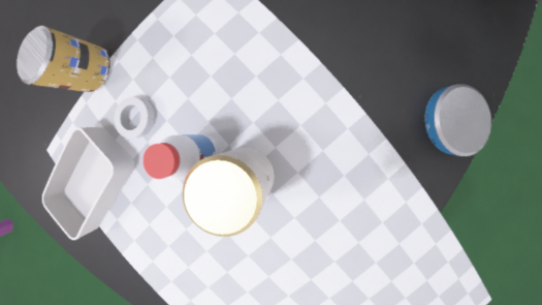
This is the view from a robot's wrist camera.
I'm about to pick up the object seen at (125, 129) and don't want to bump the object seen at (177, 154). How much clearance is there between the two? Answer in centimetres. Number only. 5
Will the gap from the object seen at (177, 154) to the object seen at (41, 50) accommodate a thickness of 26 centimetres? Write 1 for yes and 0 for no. 0
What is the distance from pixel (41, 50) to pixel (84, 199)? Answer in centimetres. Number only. 23
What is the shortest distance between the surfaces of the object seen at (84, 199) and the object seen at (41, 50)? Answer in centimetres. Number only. 5
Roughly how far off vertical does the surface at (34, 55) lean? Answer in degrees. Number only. 90
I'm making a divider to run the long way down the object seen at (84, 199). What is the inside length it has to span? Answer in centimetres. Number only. 13
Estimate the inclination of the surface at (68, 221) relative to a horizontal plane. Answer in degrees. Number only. 90
